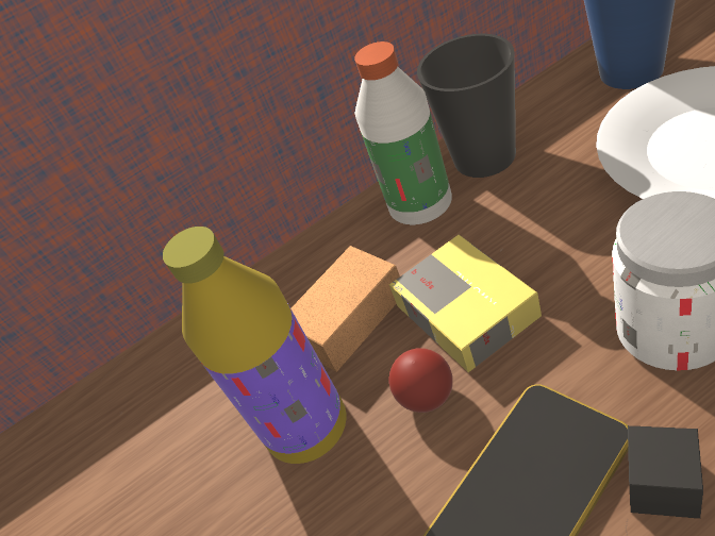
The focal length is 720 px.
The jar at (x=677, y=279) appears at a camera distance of 16 in.
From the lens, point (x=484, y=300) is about 20 in away.
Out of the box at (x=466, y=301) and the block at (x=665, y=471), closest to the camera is the block.
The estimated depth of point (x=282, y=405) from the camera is 18 in.
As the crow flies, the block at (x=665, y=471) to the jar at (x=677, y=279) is 4 in.
